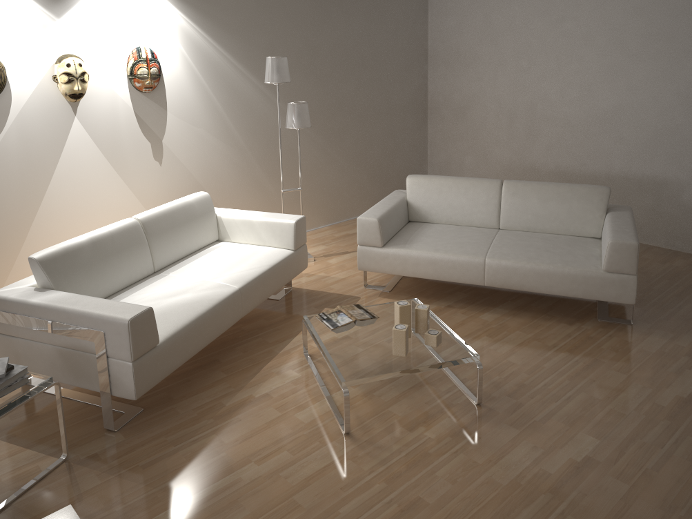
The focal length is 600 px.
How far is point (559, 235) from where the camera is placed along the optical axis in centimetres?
426

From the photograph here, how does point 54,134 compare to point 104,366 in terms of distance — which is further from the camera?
point 54,134

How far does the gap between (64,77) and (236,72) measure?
1.41 meters

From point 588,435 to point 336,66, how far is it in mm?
3941

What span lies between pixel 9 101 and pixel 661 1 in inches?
193

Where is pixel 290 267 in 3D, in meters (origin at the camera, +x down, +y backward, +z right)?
(0.05, -4.09, -0.37)

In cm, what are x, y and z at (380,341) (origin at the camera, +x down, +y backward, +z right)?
(41, -317, 18)

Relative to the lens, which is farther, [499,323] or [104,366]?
[499,323]

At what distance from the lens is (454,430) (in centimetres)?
291

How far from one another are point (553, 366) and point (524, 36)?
3.46 metres

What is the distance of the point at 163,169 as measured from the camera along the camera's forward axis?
183 inches

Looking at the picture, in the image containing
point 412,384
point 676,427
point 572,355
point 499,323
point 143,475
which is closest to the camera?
point 143,475

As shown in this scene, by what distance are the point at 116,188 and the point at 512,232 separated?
2.91m

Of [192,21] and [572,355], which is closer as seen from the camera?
[572,355]

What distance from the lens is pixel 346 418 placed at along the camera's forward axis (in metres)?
2.86

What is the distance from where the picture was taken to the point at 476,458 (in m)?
2.72

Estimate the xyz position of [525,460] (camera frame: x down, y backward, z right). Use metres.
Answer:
(0.83, -2.70, 0.75)

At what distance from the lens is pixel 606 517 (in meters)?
2.40

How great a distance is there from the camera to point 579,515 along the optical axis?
2410mm

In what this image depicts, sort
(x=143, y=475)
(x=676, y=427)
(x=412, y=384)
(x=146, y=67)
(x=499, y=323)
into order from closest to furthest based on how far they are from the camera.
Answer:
(x=143, y=475) → (x=676, y=427) → (x=412, y=384) → (x=499, y=323) → (x=146, y=67)

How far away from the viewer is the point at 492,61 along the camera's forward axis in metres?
5.84

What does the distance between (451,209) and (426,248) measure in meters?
0.57

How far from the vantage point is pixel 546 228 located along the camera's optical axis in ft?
14.1
